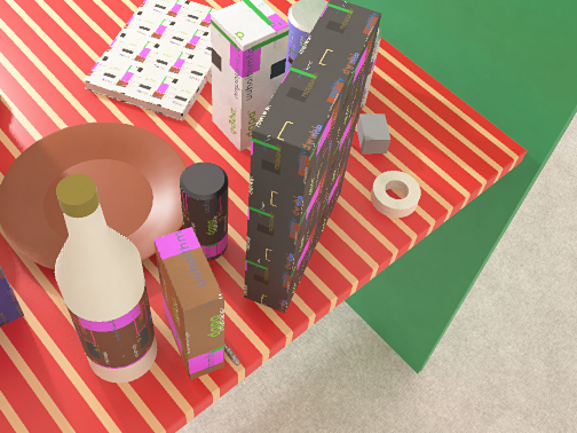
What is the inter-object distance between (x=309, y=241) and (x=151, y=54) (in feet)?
1.378

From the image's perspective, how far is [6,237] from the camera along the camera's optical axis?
860mm

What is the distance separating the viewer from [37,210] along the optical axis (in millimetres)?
879

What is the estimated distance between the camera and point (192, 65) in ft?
3.380

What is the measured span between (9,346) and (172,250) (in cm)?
25.1

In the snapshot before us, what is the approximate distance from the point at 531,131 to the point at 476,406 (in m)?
0.920

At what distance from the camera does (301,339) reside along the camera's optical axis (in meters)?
1.825

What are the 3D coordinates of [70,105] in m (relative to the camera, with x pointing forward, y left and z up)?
(0.990, 0.306, 0.155)

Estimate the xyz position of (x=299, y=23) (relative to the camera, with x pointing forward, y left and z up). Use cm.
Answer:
(96.0, -1.5, 26.3)

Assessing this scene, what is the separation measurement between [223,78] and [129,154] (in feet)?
0.539

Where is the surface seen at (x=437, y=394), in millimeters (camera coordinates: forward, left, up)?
(1766, -379, -451)

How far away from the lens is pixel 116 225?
878 mm

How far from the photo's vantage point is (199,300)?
64.5cm

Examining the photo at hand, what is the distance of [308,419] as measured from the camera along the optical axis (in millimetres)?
1704

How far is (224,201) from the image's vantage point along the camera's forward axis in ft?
2.559

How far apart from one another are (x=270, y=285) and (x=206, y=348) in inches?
4.28

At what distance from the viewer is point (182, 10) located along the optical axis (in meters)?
1.097
